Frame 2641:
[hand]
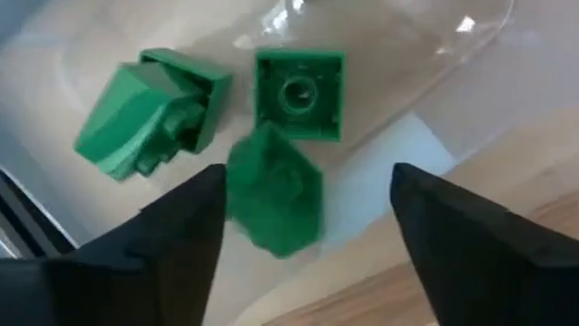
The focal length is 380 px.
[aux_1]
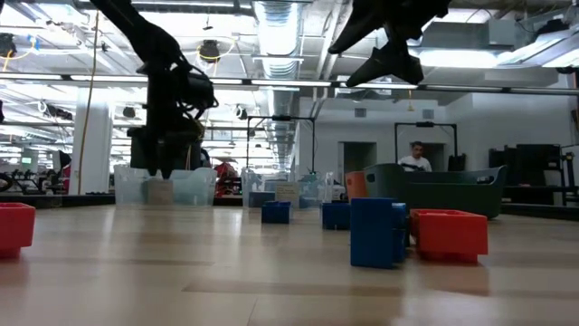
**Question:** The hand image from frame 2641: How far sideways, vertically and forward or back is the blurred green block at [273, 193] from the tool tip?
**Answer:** left: 1.0 cm, down: 1.1 cm and forward: 1.3 cm

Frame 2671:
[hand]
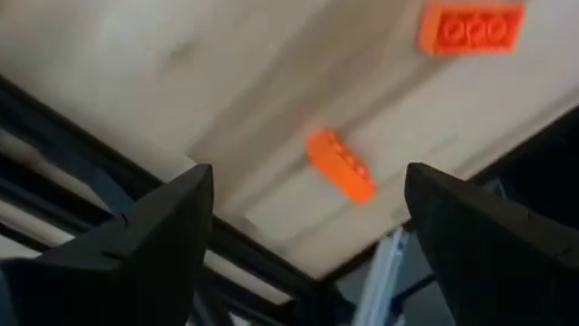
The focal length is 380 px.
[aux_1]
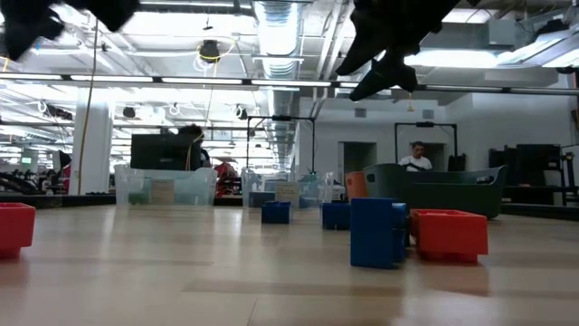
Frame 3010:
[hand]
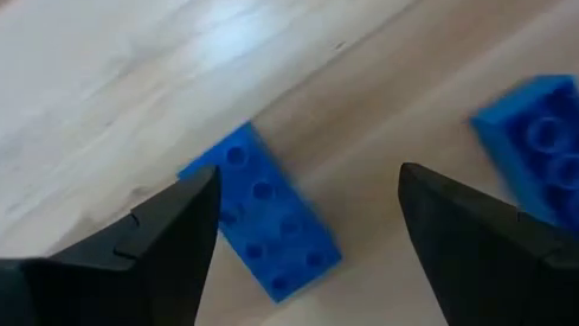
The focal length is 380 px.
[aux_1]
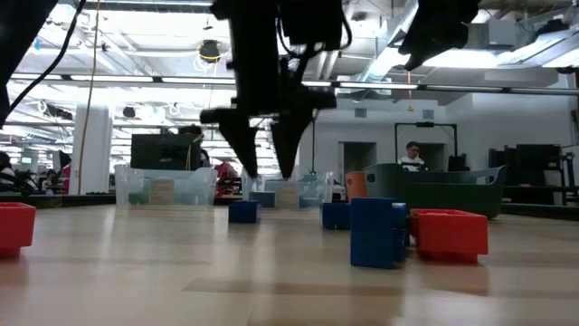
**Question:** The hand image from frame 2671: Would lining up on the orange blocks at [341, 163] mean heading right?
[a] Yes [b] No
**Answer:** a

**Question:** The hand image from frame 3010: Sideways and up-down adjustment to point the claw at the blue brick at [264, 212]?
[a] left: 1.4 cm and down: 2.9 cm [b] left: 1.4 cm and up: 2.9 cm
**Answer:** a

